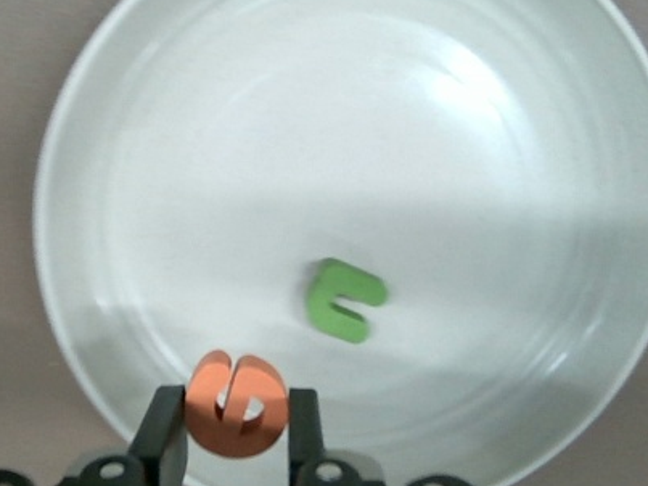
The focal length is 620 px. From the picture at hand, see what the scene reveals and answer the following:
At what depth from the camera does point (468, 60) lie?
0.652ft

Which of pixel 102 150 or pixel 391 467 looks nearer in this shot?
pixel 102 150

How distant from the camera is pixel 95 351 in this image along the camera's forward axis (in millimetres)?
194

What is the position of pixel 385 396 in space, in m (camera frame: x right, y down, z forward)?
(0.021, 0.055, 0.229)

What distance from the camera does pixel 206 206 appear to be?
0.203 meters

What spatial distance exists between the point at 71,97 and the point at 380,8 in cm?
9.7

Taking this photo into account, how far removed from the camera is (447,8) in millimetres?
192

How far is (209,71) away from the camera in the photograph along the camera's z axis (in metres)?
0.189

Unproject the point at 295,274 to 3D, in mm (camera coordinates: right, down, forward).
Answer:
(-10, 10, 213)

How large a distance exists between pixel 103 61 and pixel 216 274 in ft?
0.256

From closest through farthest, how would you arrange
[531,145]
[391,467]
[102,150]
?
[102,150] < [531,145] < [391,467]

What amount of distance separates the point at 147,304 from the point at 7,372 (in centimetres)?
5.9

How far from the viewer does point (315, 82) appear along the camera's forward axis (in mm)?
197

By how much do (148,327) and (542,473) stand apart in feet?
0.524

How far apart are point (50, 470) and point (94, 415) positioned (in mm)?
28

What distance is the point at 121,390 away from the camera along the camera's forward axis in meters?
0.200

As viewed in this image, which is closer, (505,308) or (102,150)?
(102,150)

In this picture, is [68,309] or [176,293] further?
[176,293]

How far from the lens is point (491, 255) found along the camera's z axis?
8.61 inches

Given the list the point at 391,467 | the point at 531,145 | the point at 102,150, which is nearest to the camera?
the point at 102,150

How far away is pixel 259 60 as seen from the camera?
192mm

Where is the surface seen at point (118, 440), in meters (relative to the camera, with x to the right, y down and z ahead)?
(-0.075, 0.072, 0.227)

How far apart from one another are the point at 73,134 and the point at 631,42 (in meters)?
0.166
